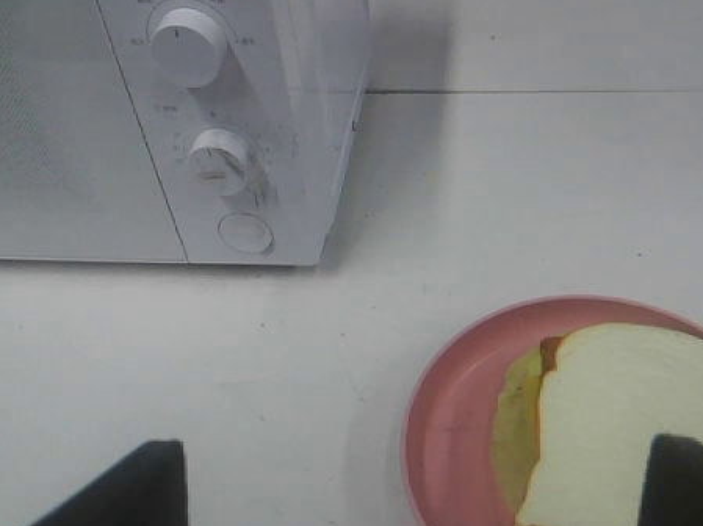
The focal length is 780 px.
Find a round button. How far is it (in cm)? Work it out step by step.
Position in the image: (245, 234)
Edges: (219, 233), (271, 233)
Apparent size = 271 − 219 = 52 px
Actual size ≈ 3.5 cm
Depth = focal length × actual size ÷ apparent size = 780 × 3.5 ÷ 52 = 52.5 cm
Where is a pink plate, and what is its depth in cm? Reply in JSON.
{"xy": [464, 517], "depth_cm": 41.8}
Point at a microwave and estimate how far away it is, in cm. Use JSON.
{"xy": [126, 102], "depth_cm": 45.2}
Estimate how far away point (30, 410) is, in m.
0.48
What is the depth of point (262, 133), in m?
0.46
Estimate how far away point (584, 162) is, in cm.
63.3
